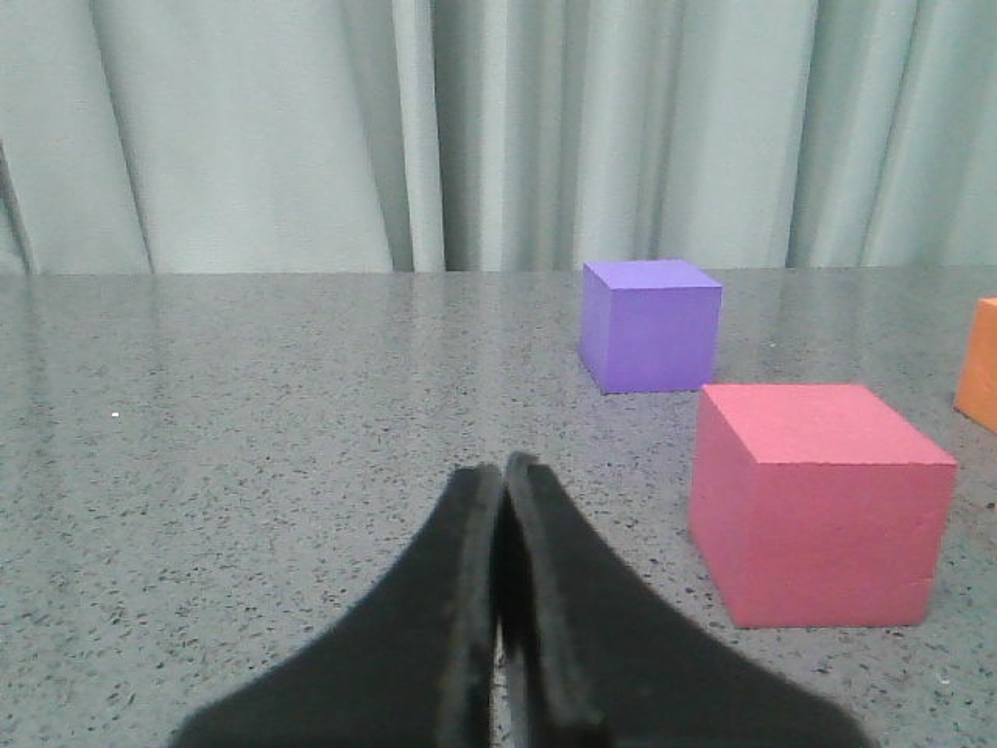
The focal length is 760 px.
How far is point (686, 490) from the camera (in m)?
0.319
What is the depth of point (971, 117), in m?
0.677
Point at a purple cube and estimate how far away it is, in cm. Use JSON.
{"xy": [648, 310], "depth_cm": 39.9}
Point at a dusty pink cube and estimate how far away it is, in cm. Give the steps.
Position in the image: (821, 494)
Edge pixels: (690, 505), (947, 505)
Span in pixels = 947 - 690 = 257 px
Physical span ~ 8.4 cm
Depth = focal length * physical span / span in pixels = 760 * 8.4 / 257 = 24.8 cm
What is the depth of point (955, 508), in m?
0.309
